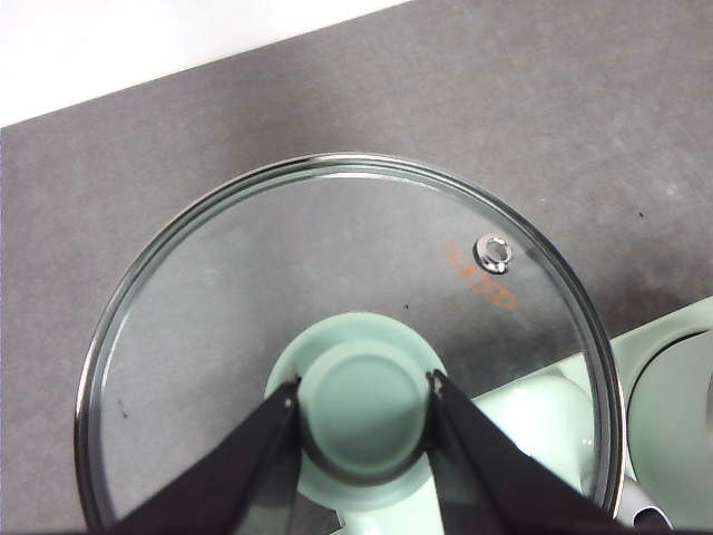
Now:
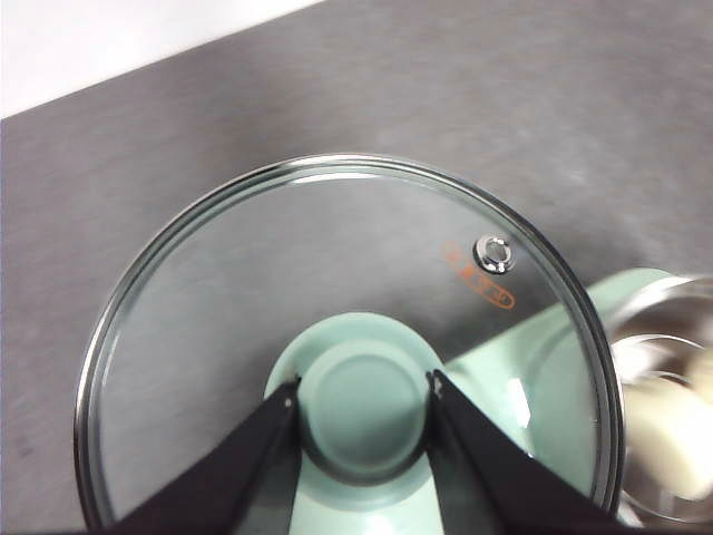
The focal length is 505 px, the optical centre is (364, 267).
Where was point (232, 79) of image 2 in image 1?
[326, 71]
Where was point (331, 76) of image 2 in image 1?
[423, 73]
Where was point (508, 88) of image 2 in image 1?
[603, 96]
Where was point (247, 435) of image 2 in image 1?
on the gripper
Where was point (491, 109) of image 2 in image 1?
[585, 116]
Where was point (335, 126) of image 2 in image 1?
[426, 123]
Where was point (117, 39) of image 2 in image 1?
[221, 25]
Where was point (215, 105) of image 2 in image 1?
[309, 95]
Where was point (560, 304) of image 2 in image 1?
moved
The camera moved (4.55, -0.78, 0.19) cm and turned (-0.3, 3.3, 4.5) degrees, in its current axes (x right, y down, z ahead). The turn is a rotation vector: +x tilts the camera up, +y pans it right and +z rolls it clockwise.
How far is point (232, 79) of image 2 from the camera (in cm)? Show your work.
Same point in image 1: (326, 71)
Lens distortion: small
Corrected for the turn = (326, 71) rotated by (0.3, -3.3, -4.5) degrees = (281, 71)
Disparity in x = 281 - 232 = 49 px
Pixels from centre = 281 - 364 = -83 px
Depth = (focal length * move right - pixels from centre * move ahead) / disparity = (505 * 4.55 - (-83) * 0.19) / 49 = (2297.75 - (-15.77)) / 49 = 2313.52 / 49 = 47.2 cm
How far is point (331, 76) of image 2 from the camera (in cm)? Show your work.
Same point in image 1: (423, 73)
Lens distortion: small
Corrected for the turn = (423, 73) rotated by (0.3, -3.3, -4.5) degrees = (378, 68)
Disparity in x = 378 - 331 = 47 px
Pixels from centre = 378 - 364 = 14 px
Depth = (focal length * move right - pixels from centre * move ahead) / disparity = (505 * 4.55 - 14 * 0.19) / 47 = (2297.75 - 2.66) / 47 = 2295.09 / 47 = 48.8 cm
